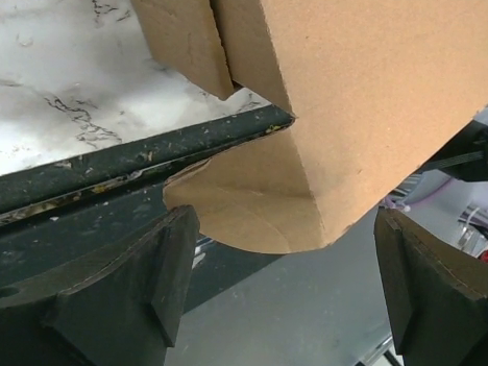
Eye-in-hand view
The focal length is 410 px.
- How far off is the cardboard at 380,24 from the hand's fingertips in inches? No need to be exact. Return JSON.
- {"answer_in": 3}
